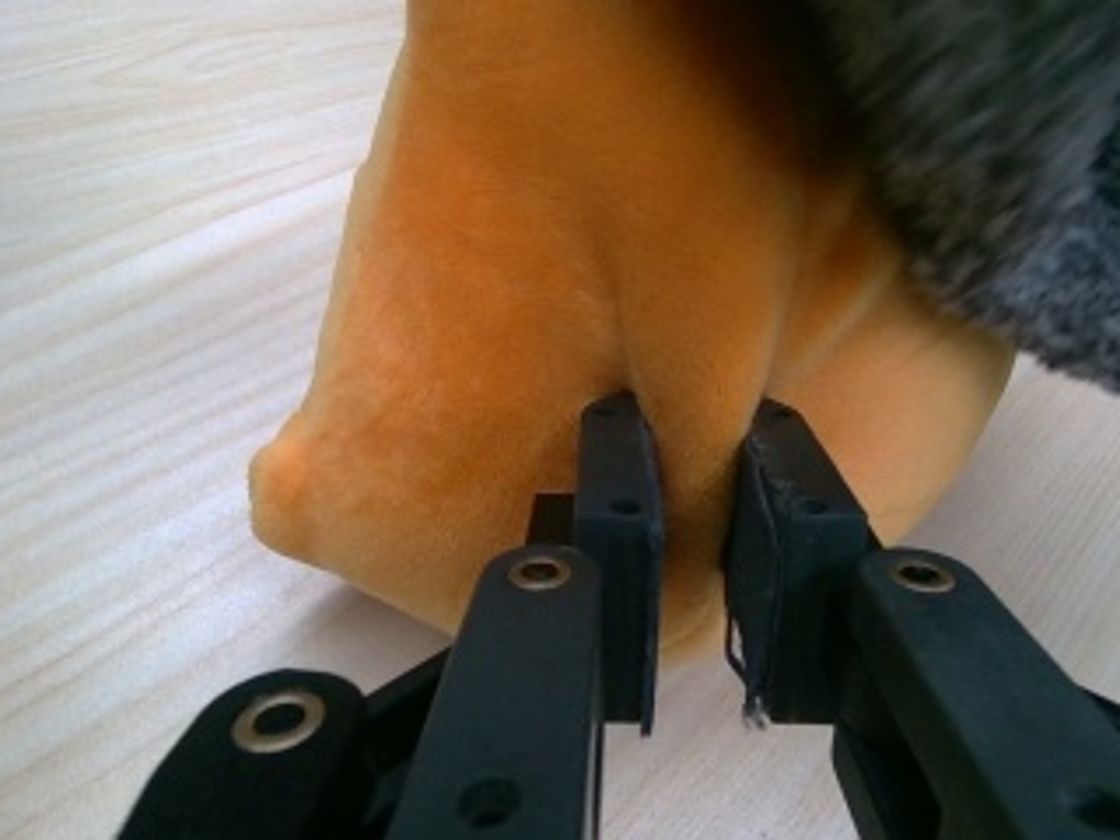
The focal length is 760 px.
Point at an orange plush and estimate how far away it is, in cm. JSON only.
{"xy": [617, 232], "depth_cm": 10.9}
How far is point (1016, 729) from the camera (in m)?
0.052
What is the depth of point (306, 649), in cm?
14.8
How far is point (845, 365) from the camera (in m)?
0.107
